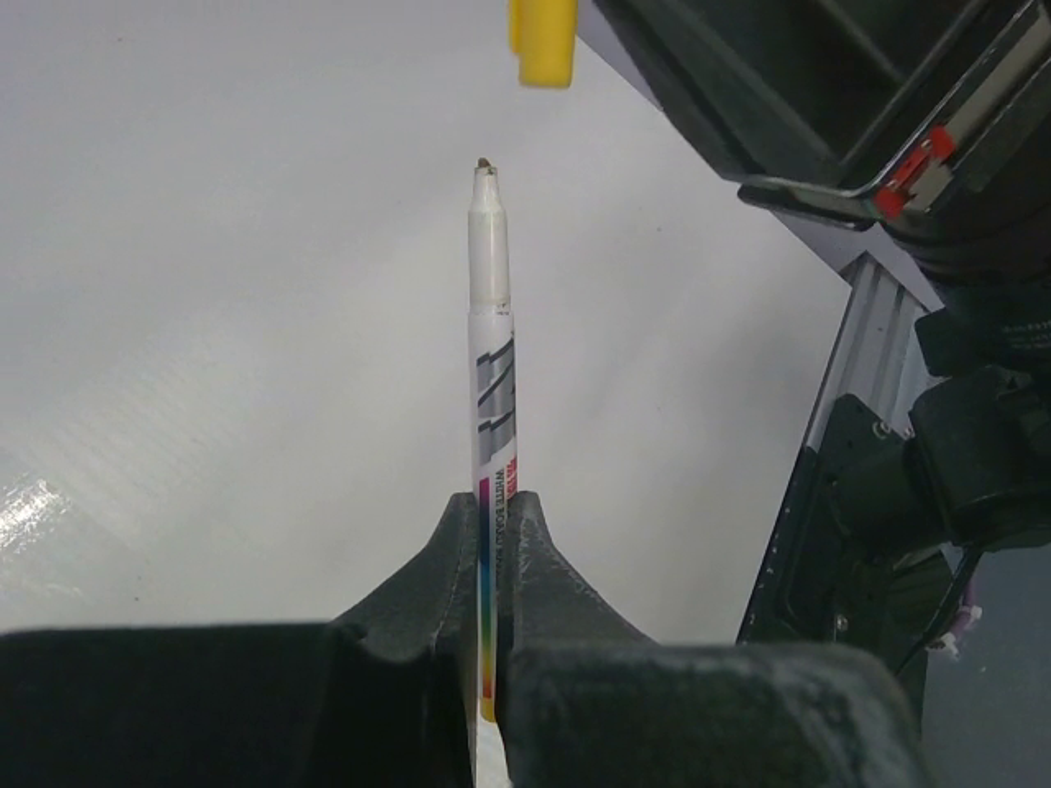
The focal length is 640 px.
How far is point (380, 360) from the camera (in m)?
0.32
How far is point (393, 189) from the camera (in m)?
0.37
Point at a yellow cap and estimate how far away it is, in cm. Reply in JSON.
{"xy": [542, 23], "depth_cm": 12.6}
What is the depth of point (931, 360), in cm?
24.9
